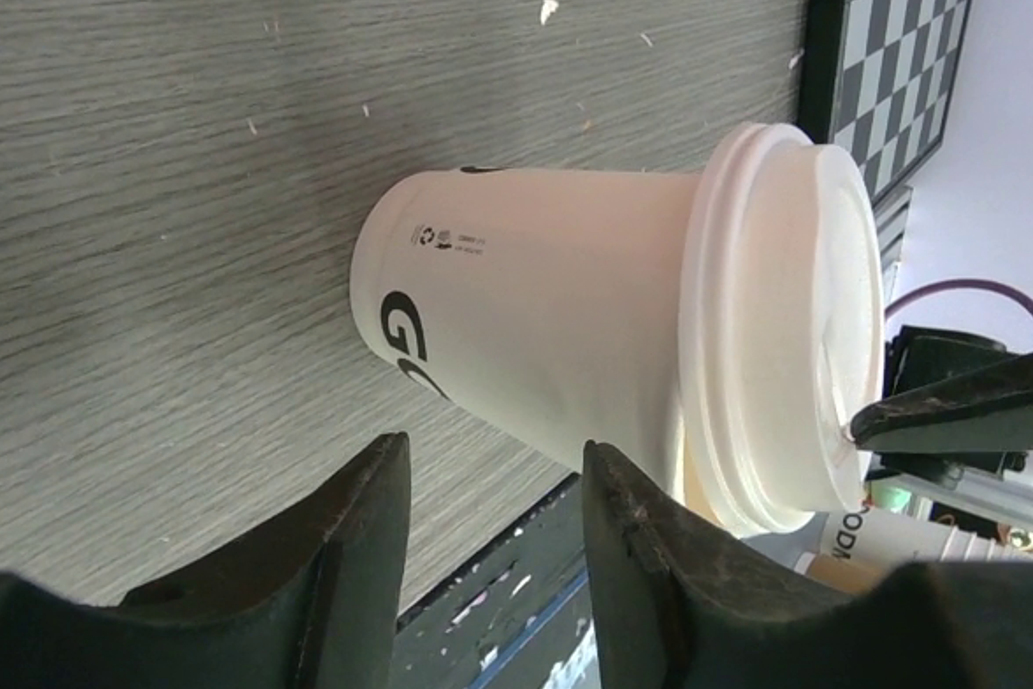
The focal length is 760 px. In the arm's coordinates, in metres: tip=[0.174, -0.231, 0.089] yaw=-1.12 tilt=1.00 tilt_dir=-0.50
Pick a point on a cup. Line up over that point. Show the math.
Cup: pixel (638, 311)
Where the gripper would land: (256, 361)
Offset right in the picture ≈ 0.023 m
Offset up in the picture ≈ 0.027 m
Picture right, in the arm's axes = (cos(yaw), sin(yaw)) = (cos(-1.12), sin(-1.12)) = (0.436, -0.900)
Picture up, in the arm's axes = (-sin(yaw), cos(yaw)) = (0.900, 0.436)
Move = offset right · picture right + offset up · picture up = 0.023 · (0.436, -0.900) + 0.027 · (0.900, 0.436) = (0.034, -0.009) m
Goal = tip + move = (0.174, -0.231) + (0.034, -0.009) = (0.208, -0.240) m
Distance to move = √(0.034² + (-0.009)²) = 0.035 m
Lined up already (within 0.02 m)? 0.035 ≥ 0.02, so no
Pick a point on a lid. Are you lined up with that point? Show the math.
Lid: pixel (782, 285)
Where the gripper would land: (256, 361)
Offset right in the picture ≈ 0.029 m
Offset up in the picture ≈ 0.035 m
Picture right, in the arm's axes = (cos(yaw), sin(yaw)) = (cos(-1.12), sin(-1.12)) = (0.436, -0.900)
Picture up, in the arm's axes = (-sin(yaw), cos(yaw)) = (0.900, 0.436)
Move = offset right · picture right + offset up · picture up = 0.029 · (0.436, -0.900) + 0.035 · (0.900, 0.436) = (0.044, -0.011) m
Goal = tip + move = (0.174, -0.231) + (0.044, -0.011) = (0.218, -0.242) m
Distance to move = √(0.044² + (-0.011)²) = 0.045 m
Lined up (within 0.02 m)? 0.045 ≥ 0.02, so no
